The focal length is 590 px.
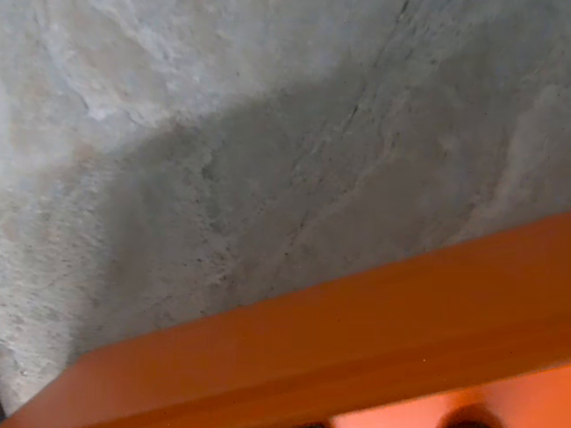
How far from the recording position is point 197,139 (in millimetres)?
138

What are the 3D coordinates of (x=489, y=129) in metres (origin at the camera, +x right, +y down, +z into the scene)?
(0.042, -0.015, 0.128)

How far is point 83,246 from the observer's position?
0.147 meters

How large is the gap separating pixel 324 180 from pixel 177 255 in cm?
3.9

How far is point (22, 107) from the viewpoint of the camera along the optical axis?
144 millimetres

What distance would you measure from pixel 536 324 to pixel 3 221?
0.415ft

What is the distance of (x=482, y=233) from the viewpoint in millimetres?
132

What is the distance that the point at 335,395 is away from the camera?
85 mm

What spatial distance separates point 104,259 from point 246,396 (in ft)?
0.232

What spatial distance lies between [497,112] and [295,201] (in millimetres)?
45

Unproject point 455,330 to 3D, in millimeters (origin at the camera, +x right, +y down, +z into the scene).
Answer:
(25, 16, 86)

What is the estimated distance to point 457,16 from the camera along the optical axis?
0.126 meters

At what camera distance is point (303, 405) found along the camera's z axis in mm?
85

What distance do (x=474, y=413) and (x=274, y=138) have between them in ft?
0.243

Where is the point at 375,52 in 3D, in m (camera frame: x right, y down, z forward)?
(0.018, -0.030, 0.130)

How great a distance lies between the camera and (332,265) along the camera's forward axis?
138mm

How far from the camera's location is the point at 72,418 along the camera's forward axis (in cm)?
10.2

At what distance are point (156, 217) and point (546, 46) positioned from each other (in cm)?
8.9
